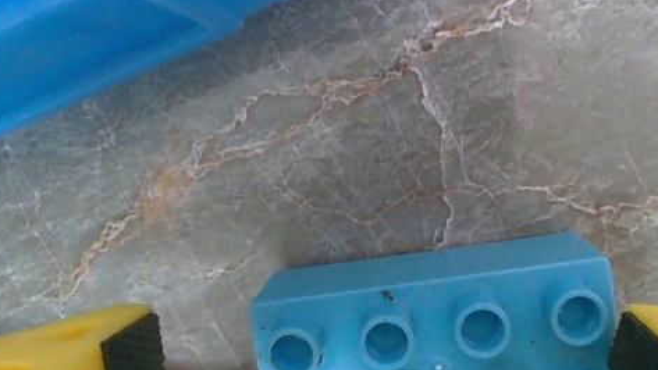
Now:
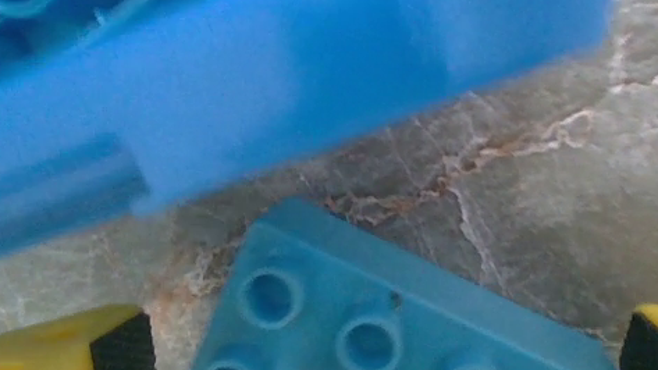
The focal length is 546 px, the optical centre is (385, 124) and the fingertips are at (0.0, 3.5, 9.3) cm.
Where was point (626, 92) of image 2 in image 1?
out of view
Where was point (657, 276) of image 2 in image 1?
[594, 135]
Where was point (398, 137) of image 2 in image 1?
[364, 25]
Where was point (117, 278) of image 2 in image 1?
[122, 169]
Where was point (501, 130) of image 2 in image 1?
[452, 14]
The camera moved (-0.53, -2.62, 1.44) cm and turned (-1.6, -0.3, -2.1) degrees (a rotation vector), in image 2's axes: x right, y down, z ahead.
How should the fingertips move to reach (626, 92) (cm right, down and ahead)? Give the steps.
In image 1: out of view, so can't triangulate
Estimated depth ≈ 9.4 cm
Right of the camera = (x - centre x) · depth / focal length = (626 - 385) · 9.4 / 546 = 4.1 cm
Down from the camera = (y - centre y) · depth / focal length = (92 - 124) · 9.4 / 546 = -0.6 cm
From the fingertips = (right, down, depth) - fingertips = (4.1, -0.6, 9.4) - (0.0, 3.5, 9.3) = (4.1, -4.1, 0.1) cm
Would the fingertips close on that exact spot? no
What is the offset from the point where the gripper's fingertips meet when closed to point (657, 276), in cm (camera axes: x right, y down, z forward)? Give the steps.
In image 1: (594, 135)
Lens distortion: small
With the camera's turn undone = (594, 135) rotated by (1.6, 0.3, 2.1) degrees = (597, 127)
Parallax in y = 127 - 276 = -149 px
Pixels from centre = 127 - 124 = 3 px
Depth = (focal length · move down - pixels from centre · move ahead) / parallax = (546 · (-2.62) - 3 · 1.44) / (-149) = (-1430.52 - 4.32) / (-149) = -1434.84 / (-149) = 9.6 cm
Right of the camera = (x - centre x) · depth / focal length = (657 - 385) · 9.6 / 546 = 4.8 cm
Down from the camera = (y - centre y) · depth / focal length = (276 - 124) · 9.6 / 546 = 2.7 cm
From the fingertips = (right, down, depth) - fingertips = (4.8, 2.7, 9.6) - (0.0, 3.5, 9.3) = (4.8, -0.8, 0.3) cm
Would the fingertips close on that exact spot? maybe
